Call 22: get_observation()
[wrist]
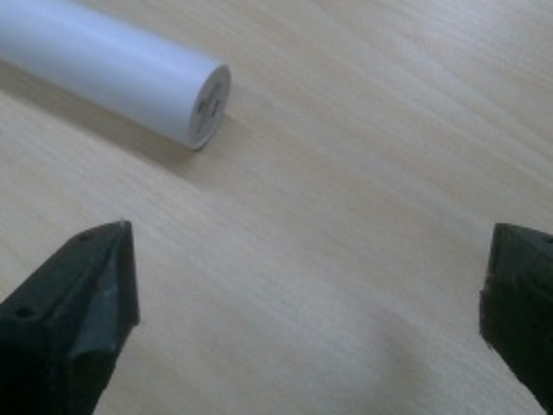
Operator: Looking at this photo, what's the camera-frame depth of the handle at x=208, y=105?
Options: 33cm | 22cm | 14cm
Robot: 14cm
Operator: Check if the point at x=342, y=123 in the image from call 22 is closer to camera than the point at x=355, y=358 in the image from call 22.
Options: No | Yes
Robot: No
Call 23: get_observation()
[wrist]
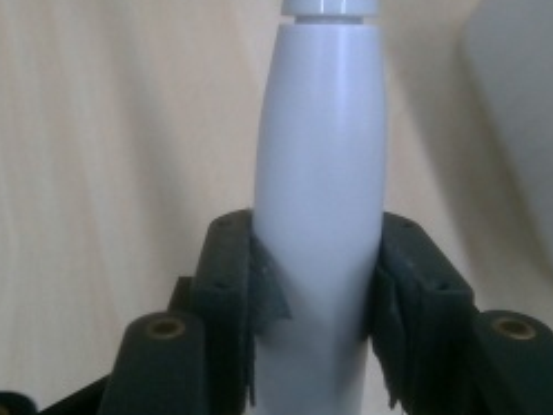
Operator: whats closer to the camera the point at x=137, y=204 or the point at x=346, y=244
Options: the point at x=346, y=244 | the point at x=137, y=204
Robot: the point at x=346, y=244
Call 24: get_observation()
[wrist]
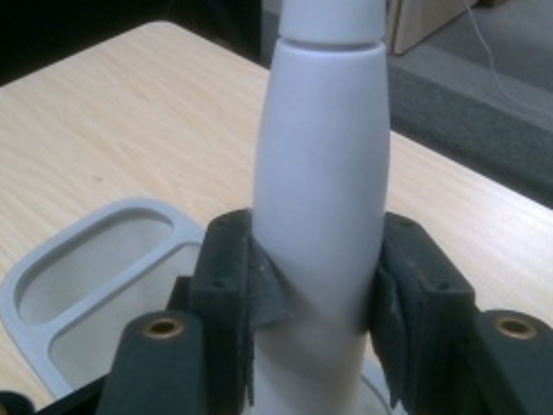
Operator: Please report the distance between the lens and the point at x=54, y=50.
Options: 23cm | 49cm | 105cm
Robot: 105cm
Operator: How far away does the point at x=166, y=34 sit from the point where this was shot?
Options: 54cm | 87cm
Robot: 54cm
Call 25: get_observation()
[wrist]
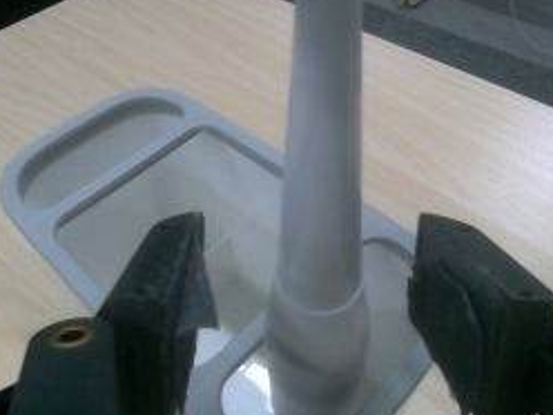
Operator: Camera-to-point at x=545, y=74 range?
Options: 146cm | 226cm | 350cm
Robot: 146cm
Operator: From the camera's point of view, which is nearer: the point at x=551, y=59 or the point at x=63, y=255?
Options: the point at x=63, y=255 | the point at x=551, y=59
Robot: the point at x=63, y=255
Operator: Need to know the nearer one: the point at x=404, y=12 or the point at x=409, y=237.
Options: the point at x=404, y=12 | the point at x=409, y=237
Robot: the point at x=409, y=237
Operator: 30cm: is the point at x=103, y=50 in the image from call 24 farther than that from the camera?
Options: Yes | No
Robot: Yes
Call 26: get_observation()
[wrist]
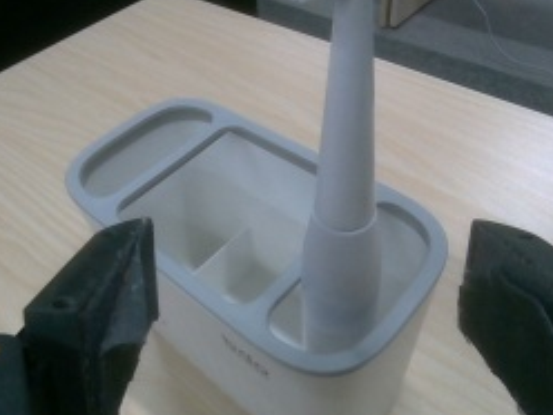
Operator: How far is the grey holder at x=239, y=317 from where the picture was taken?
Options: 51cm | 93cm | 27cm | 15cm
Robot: 15cm
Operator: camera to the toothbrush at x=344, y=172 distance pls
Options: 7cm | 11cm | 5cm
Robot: 11cm
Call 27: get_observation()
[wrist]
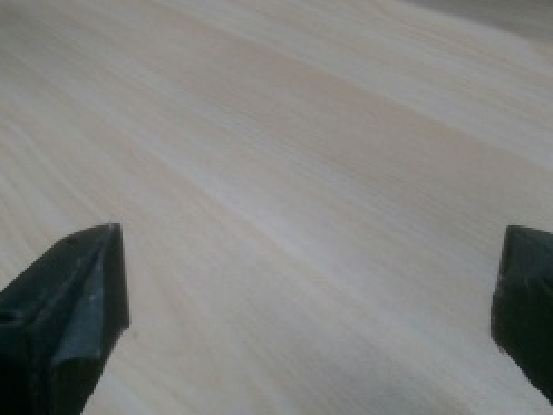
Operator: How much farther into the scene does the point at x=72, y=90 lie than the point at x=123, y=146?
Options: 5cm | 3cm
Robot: 3cm
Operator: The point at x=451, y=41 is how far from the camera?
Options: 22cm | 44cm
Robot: 22cm
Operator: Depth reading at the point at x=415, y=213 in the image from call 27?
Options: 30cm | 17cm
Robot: 17cm
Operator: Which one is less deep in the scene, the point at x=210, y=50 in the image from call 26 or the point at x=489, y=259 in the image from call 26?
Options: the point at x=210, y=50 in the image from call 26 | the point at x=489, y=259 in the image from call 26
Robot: the point at x=489, y=259 in the image from call 26
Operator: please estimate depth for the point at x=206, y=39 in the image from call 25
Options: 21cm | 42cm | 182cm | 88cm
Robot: 42cm
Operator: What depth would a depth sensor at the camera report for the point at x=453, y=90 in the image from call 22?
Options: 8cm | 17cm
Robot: 17cm
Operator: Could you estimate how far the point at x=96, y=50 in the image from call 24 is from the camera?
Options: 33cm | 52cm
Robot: 52cm
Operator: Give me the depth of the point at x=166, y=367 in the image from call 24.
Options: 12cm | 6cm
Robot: 6cm
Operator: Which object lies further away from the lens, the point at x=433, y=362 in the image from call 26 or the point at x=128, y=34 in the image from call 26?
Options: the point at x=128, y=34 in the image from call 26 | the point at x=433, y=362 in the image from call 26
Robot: the point at x=128, y=34 in the image from call 26
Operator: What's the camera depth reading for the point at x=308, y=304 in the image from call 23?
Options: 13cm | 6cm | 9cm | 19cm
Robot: 9cm
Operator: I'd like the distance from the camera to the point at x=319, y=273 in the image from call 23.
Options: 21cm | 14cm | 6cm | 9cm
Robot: 9cm
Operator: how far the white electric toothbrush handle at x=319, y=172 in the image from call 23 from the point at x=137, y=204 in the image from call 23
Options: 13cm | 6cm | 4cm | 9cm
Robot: 13cm
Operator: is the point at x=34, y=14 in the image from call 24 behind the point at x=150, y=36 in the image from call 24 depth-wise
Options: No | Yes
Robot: Yes
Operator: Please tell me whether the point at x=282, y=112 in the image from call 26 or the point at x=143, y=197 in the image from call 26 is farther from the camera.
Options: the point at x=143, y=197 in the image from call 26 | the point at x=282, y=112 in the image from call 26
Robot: the point at x=282, y=112 in the image from call 26
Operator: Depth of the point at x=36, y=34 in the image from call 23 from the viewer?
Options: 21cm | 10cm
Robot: 21cm
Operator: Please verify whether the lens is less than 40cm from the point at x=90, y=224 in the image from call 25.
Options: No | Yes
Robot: Yes
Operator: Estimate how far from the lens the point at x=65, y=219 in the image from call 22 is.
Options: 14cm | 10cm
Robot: 14cm
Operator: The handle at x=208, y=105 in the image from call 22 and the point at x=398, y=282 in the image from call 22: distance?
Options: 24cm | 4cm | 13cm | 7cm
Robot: 7cm
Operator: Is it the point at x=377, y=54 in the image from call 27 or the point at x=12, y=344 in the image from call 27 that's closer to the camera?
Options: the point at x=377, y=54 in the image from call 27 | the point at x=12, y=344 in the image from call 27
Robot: the point at x=12, y=344 in the image from call 27
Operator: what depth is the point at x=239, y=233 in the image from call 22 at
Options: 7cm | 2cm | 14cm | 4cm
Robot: 14cm
